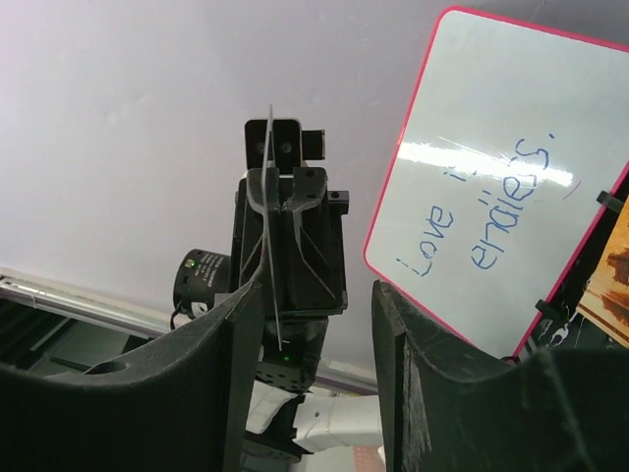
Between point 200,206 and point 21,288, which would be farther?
point 21,288

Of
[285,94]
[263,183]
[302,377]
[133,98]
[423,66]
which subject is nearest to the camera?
[263,183]

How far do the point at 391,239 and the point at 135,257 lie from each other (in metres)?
0.485

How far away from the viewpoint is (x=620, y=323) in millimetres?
390

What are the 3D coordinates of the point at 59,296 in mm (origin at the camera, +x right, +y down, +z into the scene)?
(-506, 120, 870)

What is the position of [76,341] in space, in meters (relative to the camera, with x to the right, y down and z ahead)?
(-1.824, 0.812, 3.343)

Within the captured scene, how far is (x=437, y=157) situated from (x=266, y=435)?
1.467ft

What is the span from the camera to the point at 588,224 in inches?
18.54

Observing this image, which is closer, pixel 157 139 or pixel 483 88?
pixel 483 88

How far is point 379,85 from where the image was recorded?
0.622 meters

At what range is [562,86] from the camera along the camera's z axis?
0.468 m

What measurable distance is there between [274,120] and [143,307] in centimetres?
67.0

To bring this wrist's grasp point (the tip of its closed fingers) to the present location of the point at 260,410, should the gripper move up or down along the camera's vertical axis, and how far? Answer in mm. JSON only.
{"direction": "down", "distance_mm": 193}

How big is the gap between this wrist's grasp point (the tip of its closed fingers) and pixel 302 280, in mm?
80

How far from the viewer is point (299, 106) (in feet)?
2.153

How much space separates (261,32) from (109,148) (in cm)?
33.2

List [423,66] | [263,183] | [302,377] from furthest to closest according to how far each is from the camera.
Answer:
[423,66], [302,377], [263,183]

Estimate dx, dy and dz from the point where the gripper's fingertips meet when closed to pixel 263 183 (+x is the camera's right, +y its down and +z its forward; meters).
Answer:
(-0.032, -0.052, 0.124)

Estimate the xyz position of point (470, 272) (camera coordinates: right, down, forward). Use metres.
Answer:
(0.222, 0.052, 0.594)

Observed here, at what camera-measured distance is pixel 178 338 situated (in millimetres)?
94

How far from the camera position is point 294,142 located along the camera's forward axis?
0.321m

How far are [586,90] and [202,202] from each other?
585mm

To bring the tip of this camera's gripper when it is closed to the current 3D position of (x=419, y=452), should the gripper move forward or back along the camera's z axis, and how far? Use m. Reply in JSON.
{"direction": "back", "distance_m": 0.080}

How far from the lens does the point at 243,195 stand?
0.295 metres

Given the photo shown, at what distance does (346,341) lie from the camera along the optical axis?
82.5 centimetres

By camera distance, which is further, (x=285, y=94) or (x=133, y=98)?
(x=133, y=98)

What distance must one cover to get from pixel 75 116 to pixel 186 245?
27.9cm
